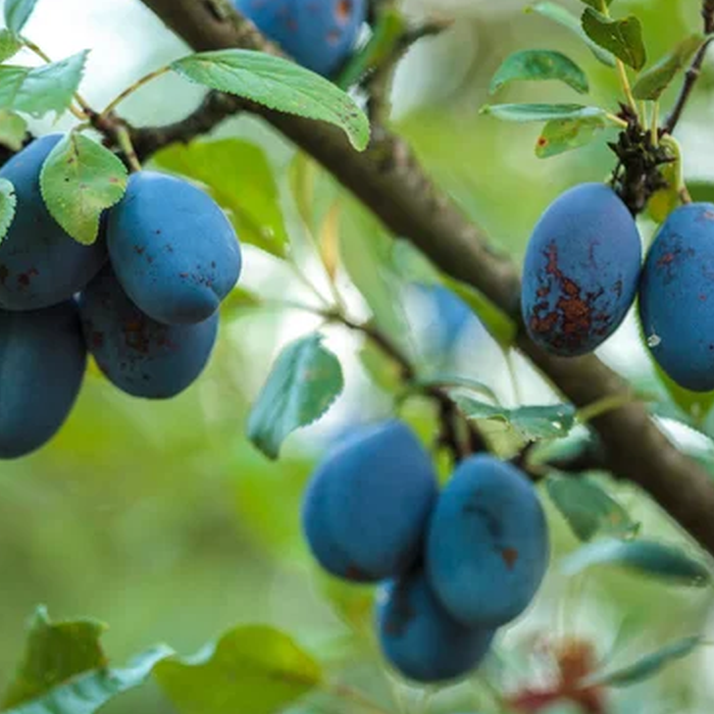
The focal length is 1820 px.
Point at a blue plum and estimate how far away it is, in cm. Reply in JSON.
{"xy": [709, 299], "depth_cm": 40.0}
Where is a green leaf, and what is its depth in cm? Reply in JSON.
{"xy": [277, 87], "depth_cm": 39.2}
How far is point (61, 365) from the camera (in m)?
0.43
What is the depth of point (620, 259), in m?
0.41
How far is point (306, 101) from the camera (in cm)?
39.1
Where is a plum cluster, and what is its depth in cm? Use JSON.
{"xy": [73, 305], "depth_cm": 43.9}
